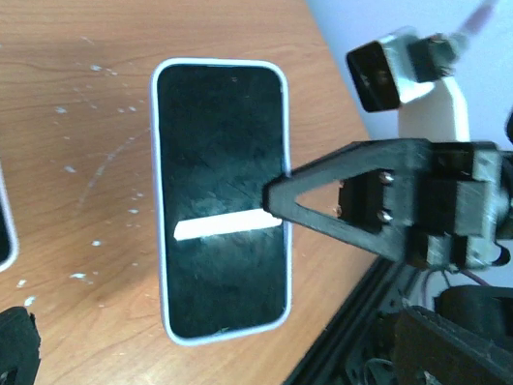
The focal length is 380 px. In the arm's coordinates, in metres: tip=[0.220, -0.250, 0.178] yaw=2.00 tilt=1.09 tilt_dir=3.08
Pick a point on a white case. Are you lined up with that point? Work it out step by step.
White case: at (209, 62)
Going straight down, the gripper lands at: (12, 356)
Error right in the picture ≈ 0.028 m
Error up in the picture ≈ 0.138 m
Picture right, in the arm's axes = (cos(yaw), sin(yaw)) = (cos(2.00), sin(2.00)) = (-0.416, 0.909)
Picture up, in the arm's axes = (-sin(yaw), cos(yaw)) = (-0.909, -0.416)
Move = error right × picture right + error up × picture up = 0.028 × (-0.416, 0.909) + 0.138 × (-0.909, -0.416) = (-0.137, -0.032) m
Goal = tip + move = (0.220, -0.250) + (-0.137, -0.032) = (0.083, -0.282) m
Distance to move = √((-0.137)² + (-0.032)²) = 0.141 m
Lined up (within 0.02 m)? 0.141 ≥ 0.02, so no
